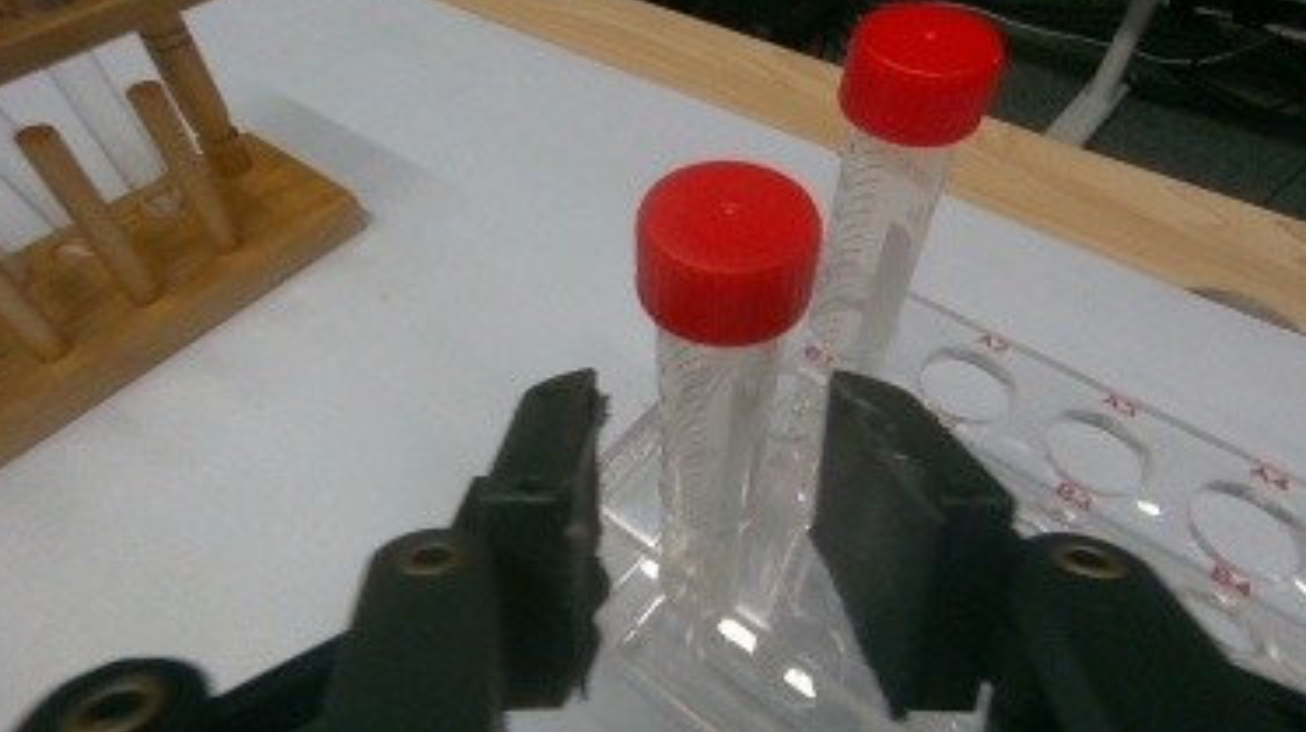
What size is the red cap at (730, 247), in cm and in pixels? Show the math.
Real size ~ 2.1 cm
Endpoints: (730, 162), (730, 344)
Apparent size = 344 - 162 = 182 px
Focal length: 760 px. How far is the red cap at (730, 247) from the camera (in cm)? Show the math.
Distance = focal length * real size / apparent size = 760 * 2.1 / 182 = 8.8 cm
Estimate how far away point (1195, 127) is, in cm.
138.5
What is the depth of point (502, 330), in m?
0.246
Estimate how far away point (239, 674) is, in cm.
17.9
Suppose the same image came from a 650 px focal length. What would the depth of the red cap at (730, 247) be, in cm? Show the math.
Distance = focal length * real size / apparent size = 650 * 2.1 / 182 = 7.5 cm
